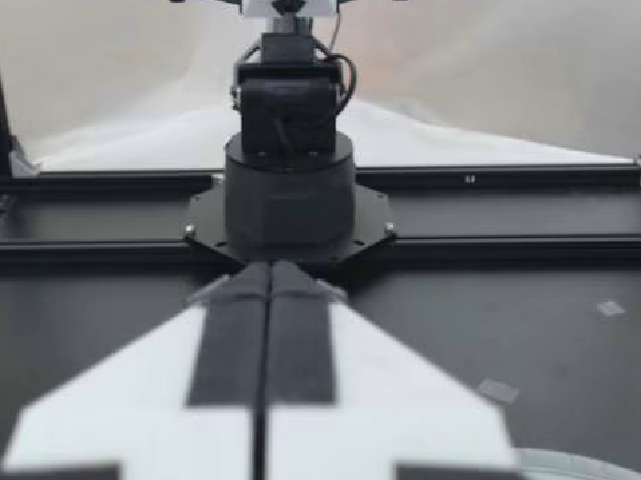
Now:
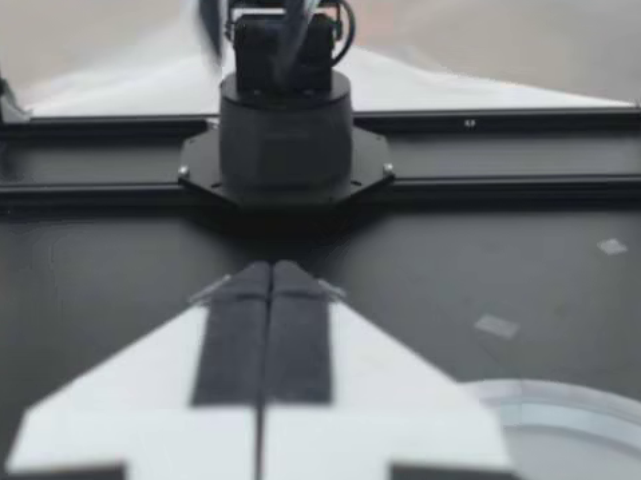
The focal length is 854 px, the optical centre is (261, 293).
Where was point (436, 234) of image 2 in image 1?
[438, 294]
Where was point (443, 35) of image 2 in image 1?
[444, 90]
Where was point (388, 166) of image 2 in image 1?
[390, 225]
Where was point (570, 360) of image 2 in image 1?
[570, 427]
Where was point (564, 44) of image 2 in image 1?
[562, 101]
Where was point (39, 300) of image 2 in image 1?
[47, 360]
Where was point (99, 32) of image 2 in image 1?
[108, 89]
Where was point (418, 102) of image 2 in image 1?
[419, 156]
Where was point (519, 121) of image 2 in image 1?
[519, 177]
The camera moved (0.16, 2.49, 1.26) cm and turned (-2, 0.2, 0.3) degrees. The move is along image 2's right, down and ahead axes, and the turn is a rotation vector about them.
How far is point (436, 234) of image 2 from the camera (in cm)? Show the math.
Match in image 1: (438, 294)
Lens distortion: small
With the camera's turn undone = (438, 294) rotated by (2, -0.2, -0.3) degrees = (435, 263)
Parallax in y = 263 − 234 = 29 px
Pixels from centre = 263 − 293 = -30 px
Depth = (focal length × move down − pixels from centre × move ahead) / parallax = (854 × 2.49 − (-30) × 1.26) / 29 = (2126.46 − (-37.8)) / 29 = 2164.26 / 29 = 74.6 cm
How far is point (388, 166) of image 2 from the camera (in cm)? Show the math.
Match in image 1: (390, 225)
Lens distortion: small
With the camera's turn undone = (390, 225) rotated by (2, -0.2, -0.3) degrees = (387, 194)
Parallax in y = 194 − 166 = 28 px
Pixels from centre = 194 − 293 = -99 px
Depth = (focal length × move down − pixels from centre × move ahead) / parallax = (854 × 2.49 − (-99) × 1.26) / 28 = (2126.46 − (-124.74)) / 28 = 2251.2 / 28 = 80.4 cm
